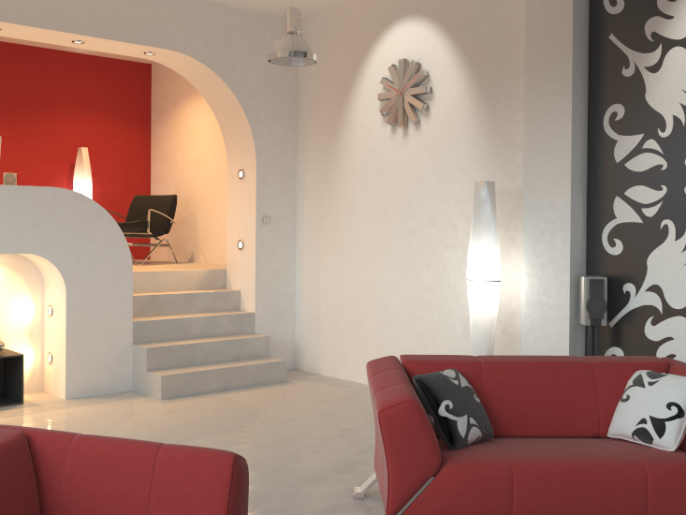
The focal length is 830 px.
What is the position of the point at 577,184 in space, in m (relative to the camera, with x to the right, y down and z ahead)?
(1.64, -0.51, 5.81)

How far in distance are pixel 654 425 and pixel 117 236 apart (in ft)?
15.4

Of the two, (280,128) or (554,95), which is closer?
(554,95)

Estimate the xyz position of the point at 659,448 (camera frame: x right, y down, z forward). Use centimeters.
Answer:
(151, 91, 400)

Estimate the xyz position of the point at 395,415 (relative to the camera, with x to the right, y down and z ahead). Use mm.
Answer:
(230, 692, 3668)

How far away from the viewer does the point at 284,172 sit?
324 inches

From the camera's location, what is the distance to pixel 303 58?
21.3ft

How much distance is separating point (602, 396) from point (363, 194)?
3698mm

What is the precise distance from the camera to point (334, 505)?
4311 mm

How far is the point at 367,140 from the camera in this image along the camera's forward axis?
756cm

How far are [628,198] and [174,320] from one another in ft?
13.2

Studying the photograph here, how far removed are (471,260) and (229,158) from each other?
3.26 meters

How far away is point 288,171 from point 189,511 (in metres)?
5.84

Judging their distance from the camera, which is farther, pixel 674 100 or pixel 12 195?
pixel 12 195

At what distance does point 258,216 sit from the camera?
804cm

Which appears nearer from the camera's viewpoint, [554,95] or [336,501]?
[336,501]

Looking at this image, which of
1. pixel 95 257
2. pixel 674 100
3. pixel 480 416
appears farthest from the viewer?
pixel 95 257

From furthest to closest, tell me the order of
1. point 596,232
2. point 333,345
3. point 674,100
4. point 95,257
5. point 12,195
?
point 333,345 > point 95,257 > point 12,195 > point 596,232 > point 674,100

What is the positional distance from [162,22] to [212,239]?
292cm

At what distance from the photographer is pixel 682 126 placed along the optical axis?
5.36m

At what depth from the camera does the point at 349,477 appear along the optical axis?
479cm

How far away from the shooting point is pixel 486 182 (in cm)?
604

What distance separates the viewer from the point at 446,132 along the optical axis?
22.5 feet
